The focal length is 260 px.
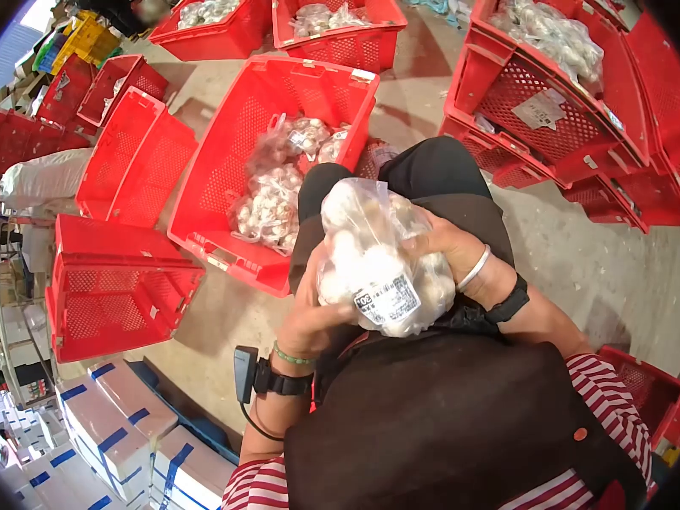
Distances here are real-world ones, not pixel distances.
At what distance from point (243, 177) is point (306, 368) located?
2.549 feet

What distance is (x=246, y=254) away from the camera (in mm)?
748

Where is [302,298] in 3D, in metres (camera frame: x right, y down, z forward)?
(-0.041, 0.048, 0.282)

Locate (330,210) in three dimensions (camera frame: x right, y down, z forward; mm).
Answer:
(-10, -48, 284)

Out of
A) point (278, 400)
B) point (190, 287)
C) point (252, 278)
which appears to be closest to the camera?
point (278, 400)

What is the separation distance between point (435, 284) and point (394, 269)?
2.08 inches

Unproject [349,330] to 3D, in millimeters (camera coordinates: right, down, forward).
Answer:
(14, 107, 361)

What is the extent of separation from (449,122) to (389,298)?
67.6cm

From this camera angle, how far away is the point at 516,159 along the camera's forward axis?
1.875 ft

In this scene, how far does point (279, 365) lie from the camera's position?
0.932 feet

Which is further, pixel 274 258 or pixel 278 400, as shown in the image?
pixel 274 258

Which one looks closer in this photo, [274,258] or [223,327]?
[274,258]

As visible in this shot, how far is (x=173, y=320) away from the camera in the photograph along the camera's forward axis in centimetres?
92.9

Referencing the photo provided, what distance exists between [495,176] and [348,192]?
2.477ft

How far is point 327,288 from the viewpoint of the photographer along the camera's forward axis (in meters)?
0.27

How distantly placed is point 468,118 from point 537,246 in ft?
1.92

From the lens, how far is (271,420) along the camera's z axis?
0.27m

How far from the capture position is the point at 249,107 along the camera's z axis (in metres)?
0.71

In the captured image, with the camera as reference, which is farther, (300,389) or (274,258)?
(274,258)

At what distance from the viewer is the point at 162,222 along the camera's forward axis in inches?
38.17

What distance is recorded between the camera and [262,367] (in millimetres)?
275

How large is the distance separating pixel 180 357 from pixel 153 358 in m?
0.20

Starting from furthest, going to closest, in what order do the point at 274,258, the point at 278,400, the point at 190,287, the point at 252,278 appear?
the point at 190,287
the point at 274,258
the point at 252,278
the point at 278,400
